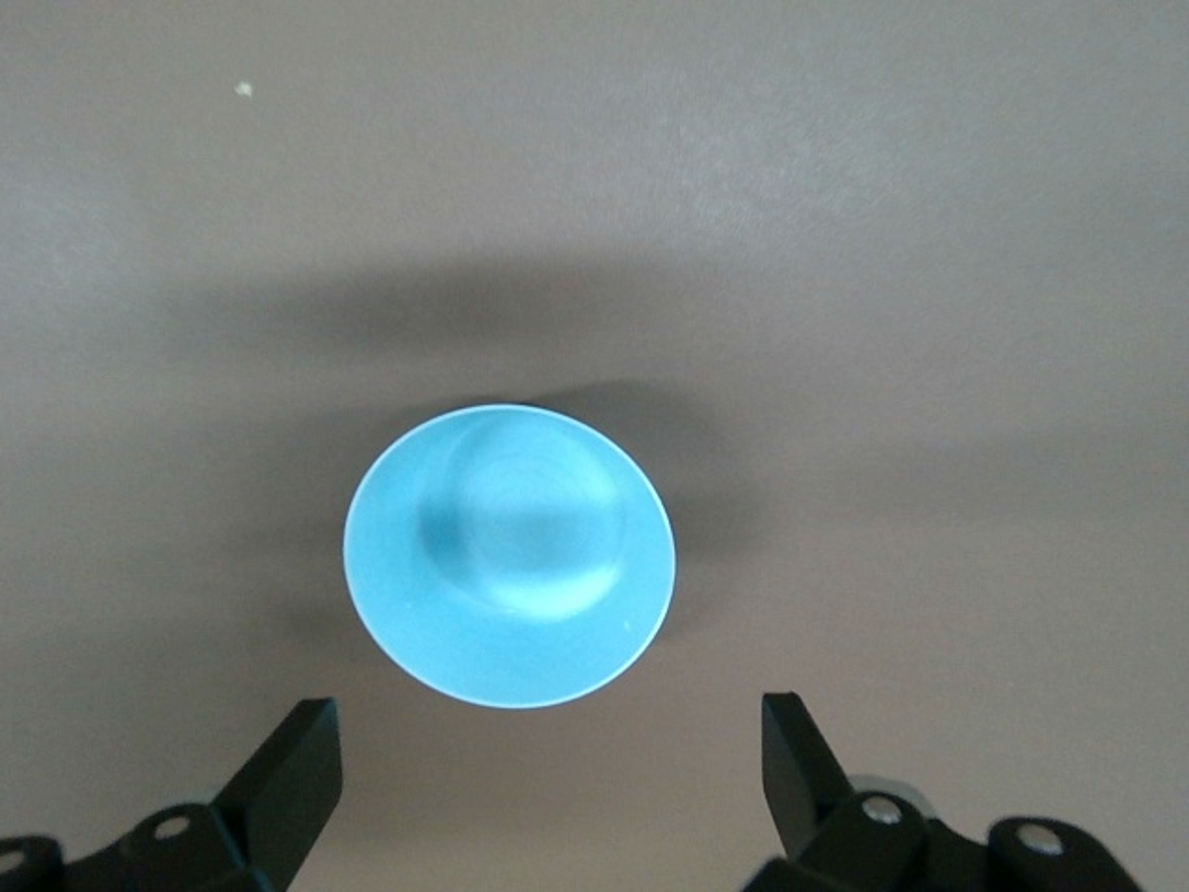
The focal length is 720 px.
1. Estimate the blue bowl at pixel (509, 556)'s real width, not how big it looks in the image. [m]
Approximately 0.123 m
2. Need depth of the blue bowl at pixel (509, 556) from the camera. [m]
Approximately 0.312 m
